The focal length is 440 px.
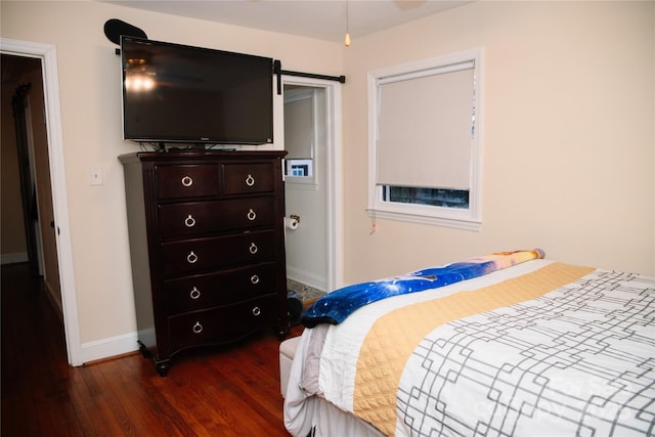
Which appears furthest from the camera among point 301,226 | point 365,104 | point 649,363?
point 301,226

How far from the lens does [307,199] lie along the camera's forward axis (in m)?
4.67

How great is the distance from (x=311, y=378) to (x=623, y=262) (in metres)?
1.91

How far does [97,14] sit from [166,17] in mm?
447

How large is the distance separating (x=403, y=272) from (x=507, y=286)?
1.73 meters

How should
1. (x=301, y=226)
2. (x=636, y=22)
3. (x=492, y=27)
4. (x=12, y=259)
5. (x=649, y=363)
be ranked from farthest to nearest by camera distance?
1. (x=12, y=259)
2. (x=301, y=226)
3. (x=492, y=27)
4. (x=636, y=22)
5. (x=649, y=363)

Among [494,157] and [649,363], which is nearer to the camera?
[649,363]

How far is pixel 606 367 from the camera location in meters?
1.25

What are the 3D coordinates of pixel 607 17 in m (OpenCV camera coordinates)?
(1.55, -1.11, 2.42)

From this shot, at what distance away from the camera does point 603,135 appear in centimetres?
248

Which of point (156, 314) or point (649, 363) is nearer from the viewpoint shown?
point (649, 363)

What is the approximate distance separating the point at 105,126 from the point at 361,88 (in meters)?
2.14

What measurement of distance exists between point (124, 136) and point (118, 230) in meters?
0.70

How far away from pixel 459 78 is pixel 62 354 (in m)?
3.49

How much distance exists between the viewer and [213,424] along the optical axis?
2.26 meters

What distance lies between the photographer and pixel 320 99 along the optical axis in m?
4.31

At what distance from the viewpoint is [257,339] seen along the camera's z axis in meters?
3.32

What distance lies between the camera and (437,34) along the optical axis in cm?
326

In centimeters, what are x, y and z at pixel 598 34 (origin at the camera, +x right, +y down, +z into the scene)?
(153, -104, 246)

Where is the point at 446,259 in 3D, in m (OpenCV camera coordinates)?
(0.92, 0.32, 3.38)

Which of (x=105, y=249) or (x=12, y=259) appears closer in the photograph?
(x=105, y=249)

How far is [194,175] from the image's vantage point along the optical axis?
2771 millimetres

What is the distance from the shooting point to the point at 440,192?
3.46 metres
